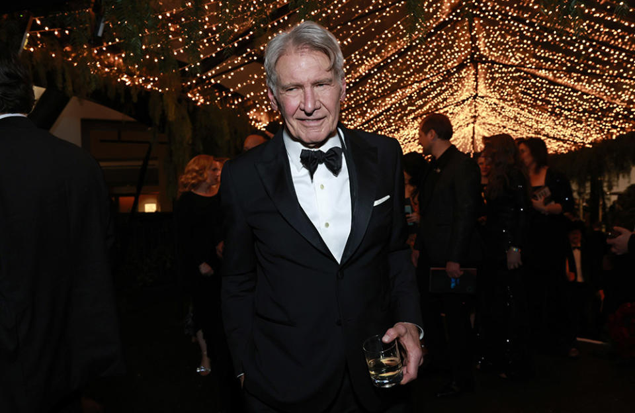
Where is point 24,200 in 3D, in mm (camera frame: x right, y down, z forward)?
(-950, -20, 1878)

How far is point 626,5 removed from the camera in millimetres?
2482

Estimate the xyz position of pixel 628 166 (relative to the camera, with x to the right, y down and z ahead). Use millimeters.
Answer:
(6255, -806, 11648)

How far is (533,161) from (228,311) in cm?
398

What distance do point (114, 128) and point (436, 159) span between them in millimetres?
11646

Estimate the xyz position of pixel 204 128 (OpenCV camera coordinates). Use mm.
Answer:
(-1636, -1128, 8391)

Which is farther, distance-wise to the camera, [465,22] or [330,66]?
[465,22]

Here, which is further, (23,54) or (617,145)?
(617,145)

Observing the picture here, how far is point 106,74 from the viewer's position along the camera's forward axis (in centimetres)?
667

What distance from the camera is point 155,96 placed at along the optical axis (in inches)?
309

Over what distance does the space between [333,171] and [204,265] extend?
255cm

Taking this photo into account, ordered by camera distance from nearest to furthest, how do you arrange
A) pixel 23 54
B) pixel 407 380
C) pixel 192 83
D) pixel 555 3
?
pixel 407 380 < pixel 555 3 < pixel 23 54 < pixel 192 83

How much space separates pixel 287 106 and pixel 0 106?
1.01m

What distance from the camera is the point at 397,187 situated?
2.00m

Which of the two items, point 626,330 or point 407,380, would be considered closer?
point 407,380

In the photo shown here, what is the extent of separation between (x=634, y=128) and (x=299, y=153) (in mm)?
10819

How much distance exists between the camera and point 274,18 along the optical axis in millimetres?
4688

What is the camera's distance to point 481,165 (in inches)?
222

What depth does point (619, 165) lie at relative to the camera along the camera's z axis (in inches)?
468

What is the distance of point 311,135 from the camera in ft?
6.25

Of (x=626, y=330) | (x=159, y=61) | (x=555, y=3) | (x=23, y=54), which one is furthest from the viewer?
(x=23, y=54)

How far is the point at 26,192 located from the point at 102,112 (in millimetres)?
13120

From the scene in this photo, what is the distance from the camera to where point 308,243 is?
1.83 meters
